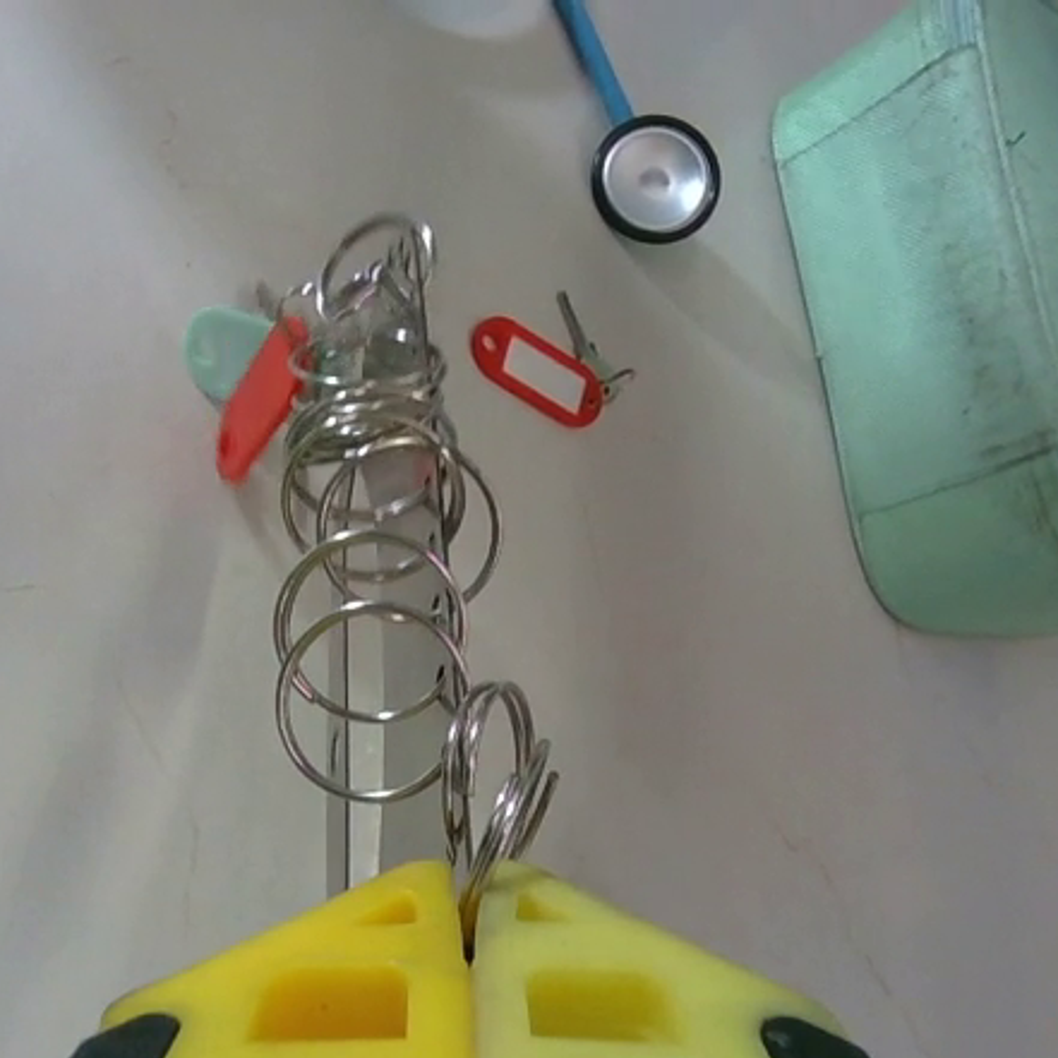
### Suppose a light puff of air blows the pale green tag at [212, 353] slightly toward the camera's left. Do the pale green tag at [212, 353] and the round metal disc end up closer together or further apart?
further apart

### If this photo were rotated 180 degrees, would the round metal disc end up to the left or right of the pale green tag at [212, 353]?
left

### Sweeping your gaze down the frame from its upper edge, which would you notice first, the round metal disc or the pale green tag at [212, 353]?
the round metal disc

